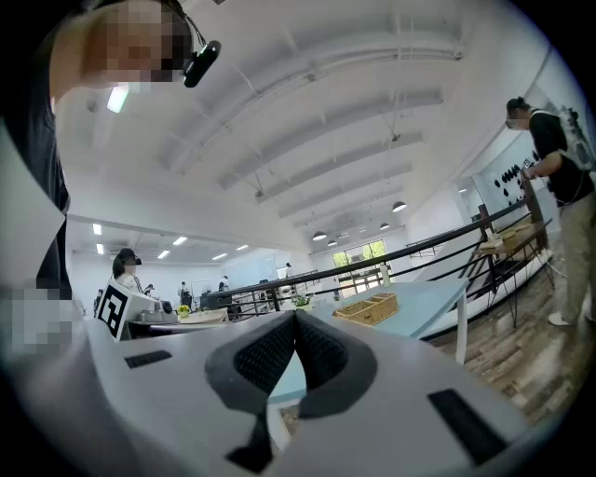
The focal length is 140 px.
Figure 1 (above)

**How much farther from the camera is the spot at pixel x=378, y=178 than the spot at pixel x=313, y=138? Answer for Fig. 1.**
6.0 ft

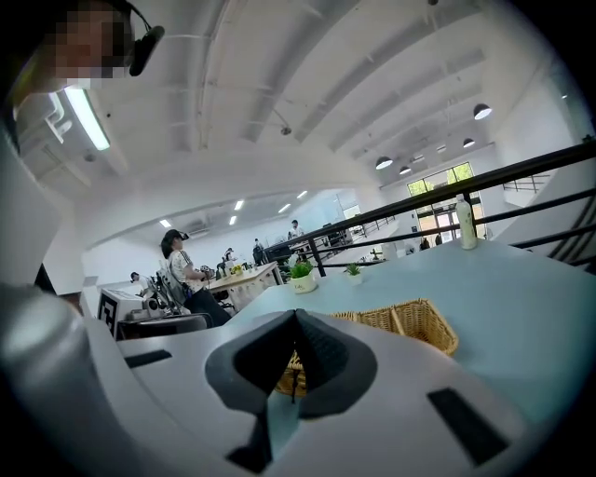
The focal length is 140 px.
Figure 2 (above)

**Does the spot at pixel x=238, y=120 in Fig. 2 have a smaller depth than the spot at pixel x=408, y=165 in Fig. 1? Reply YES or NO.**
YES

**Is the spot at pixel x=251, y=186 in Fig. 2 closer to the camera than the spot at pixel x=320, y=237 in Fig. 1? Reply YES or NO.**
YES

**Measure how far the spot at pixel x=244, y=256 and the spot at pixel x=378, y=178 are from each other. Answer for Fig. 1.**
20.1 ft

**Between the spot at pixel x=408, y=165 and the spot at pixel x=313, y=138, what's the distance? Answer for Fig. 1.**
12.7 ft

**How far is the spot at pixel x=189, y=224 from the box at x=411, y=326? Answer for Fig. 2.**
19.4 ft

